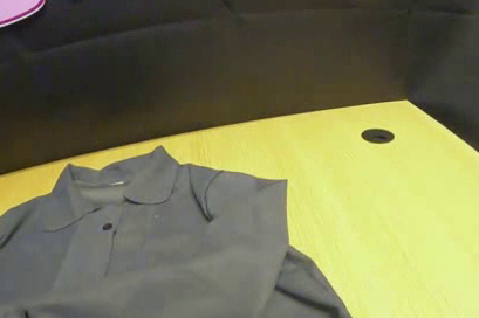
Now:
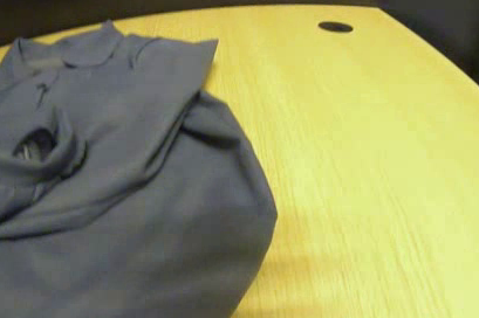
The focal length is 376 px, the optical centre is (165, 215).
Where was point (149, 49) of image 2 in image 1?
[215, 187]
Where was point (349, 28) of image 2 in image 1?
[390, 136]
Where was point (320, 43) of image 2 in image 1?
[366, 158]
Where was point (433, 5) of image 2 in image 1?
[457, 88]
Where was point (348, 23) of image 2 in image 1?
[387, 129]
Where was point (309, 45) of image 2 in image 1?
[357, 161]
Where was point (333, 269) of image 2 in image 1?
out of view
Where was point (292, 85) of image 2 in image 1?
[359, 217]
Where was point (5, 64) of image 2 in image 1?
[59, 194]
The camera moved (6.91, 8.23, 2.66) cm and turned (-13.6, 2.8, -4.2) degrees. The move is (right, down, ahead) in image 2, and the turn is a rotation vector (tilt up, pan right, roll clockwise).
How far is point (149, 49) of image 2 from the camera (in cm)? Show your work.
Match in image 1: (215, 187)
Lens distortion: too large to triangulate
Estimated depth ≈ 44.4 cm
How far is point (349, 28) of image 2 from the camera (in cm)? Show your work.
Match in image 1: (390, 136)
Lens distortion: too large to triangulate
Estimated depth ≈ 46.1 cm
